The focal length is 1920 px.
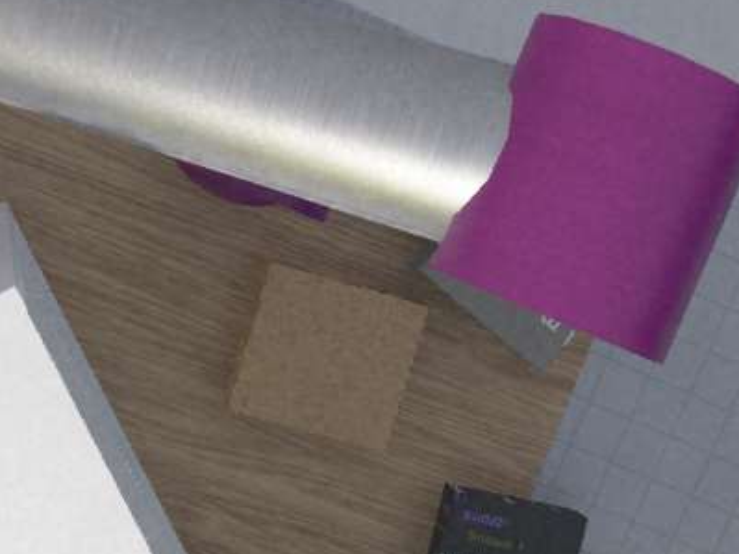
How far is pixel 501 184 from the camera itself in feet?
2.130

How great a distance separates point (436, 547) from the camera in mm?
1217

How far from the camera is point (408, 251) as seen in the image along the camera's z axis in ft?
3.977

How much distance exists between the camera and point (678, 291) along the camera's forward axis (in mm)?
654

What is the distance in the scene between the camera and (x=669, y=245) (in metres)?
0.643

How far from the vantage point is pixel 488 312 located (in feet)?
3.886

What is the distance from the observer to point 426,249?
1193 mm
